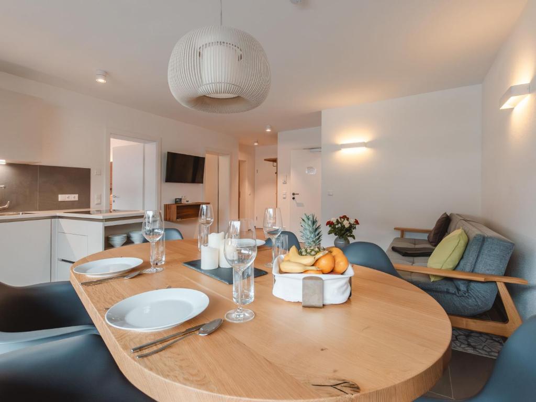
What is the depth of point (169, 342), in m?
0.66
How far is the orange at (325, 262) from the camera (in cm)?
88.0
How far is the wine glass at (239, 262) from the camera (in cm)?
76.7
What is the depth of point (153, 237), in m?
1.26
